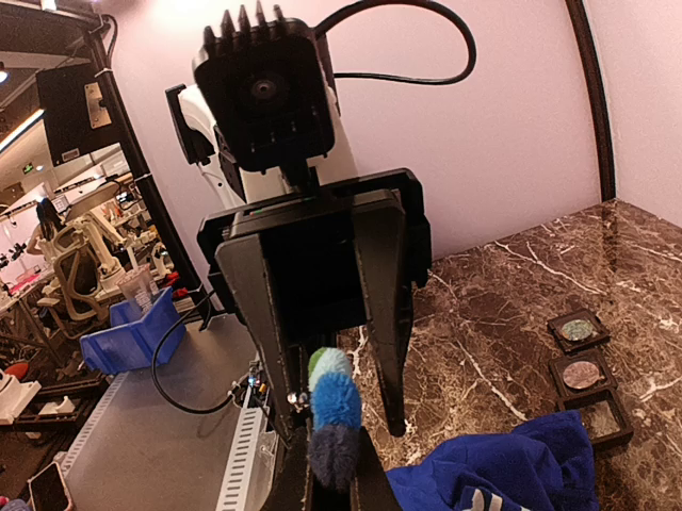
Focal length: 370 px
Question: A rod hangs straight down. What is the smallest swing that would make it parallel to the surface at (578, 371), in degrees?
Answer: 82°.

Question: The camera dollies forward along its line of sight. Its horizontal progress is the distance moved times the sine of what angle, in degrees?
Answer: 67°.

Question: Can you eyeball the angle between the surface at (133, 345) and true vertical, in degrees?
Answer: 0°.

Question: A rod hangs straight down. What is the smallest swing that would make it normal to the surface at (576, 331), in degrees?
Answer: 4°.

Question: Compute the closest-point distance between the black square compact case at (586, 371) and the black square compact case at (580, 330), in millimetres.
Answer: 14 mm.

